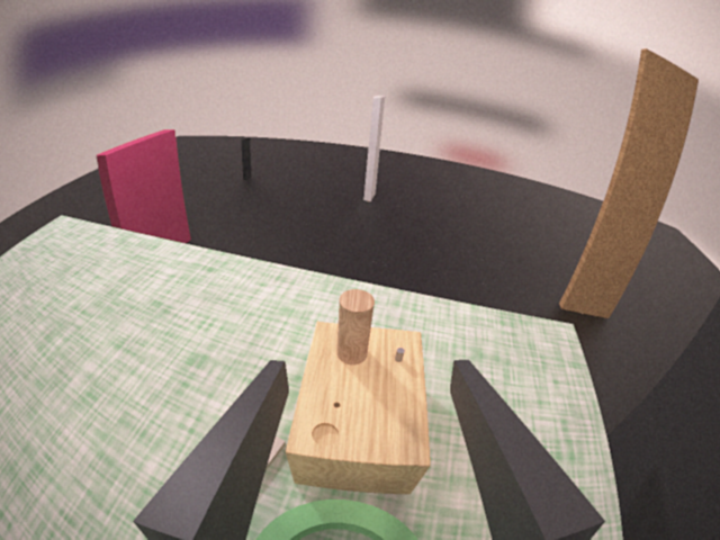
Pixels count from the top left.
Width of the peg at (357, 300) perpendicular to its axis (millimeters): 22
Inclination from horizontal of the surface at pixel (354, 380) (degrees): 0
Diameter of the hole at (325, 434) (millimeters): 16
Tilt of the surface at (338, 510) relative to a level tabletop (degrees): 0
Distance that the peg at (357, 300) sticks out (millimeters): 51
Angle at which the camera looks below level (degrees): 34
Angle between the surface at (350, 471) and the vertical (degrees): 0
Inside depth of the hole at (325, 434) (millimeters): 4
